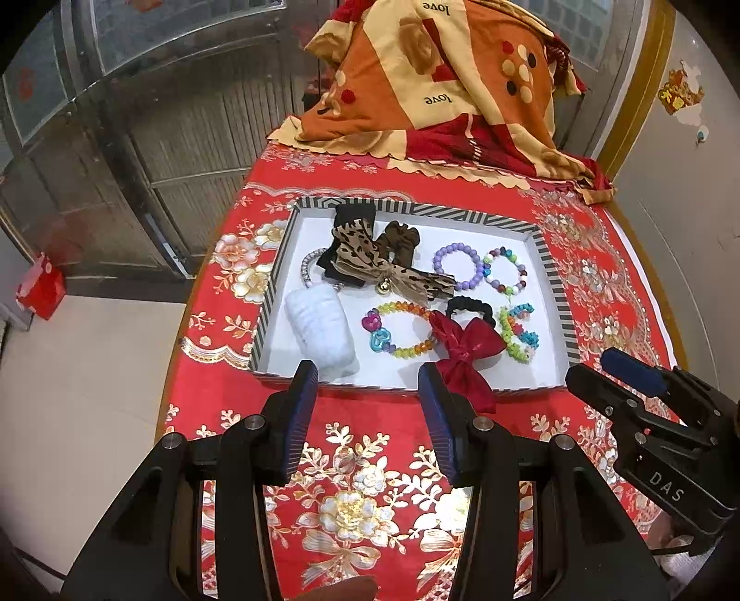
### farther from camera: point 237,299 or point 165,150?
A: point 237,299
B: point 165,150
B

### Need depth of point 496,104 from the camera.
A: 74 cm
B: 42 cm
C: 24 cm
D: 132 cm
B

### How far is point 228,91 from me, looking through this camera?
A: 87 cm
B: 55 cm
B

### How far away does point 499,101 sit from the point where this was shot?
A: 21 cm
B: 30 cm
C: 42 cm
C

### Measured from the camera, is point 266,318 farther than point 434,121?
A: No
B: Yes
A

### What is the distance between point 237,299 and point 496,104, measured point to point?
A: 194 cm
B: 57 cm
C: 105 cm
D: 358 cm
B

